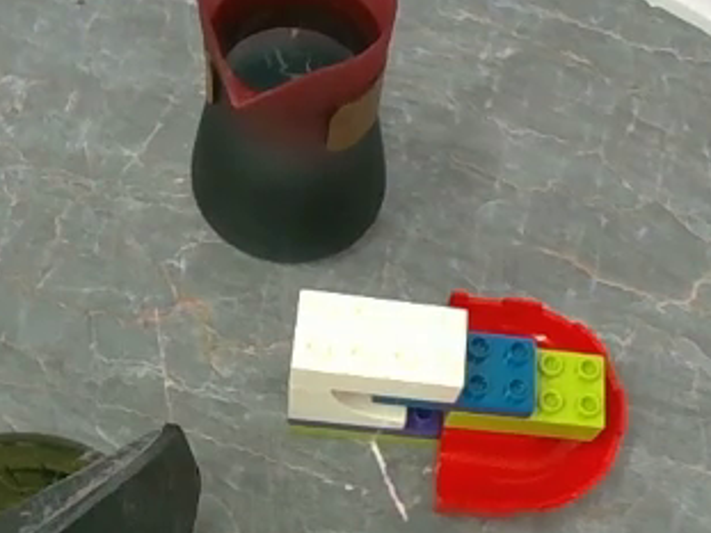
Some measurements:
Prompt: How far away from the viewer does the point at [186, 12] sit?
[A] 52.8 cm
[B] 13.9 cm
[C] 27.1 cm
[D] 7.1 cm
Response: [A] 52.8 cm

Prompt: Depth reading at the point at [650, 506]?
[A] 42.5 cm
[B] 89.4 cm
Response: [A] 42.5 cm

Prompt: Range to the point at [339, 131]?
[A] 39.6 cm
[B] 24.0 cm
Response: [A] 39.6 cm

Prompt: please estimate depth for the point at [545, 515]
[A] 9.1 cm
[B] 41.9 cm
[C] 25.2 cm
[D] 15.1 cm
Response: [B] 41.9 cm

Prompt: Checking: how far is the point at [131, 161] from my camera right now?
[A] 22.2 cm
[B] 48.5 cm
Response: [B] 48.5 cm

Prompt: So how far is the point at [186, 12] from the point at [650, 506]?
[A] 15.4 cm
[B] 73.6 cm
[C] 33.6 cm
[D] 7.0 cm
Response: [C] 33.6 cm

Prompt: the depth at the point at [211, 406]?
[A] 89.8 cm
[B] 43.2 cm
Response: [B] 43.2 cm

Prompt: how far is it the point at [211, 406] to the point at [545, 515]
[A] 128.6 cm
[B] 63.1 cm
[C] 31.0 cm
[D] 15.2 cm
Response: [D] 15.2 cm

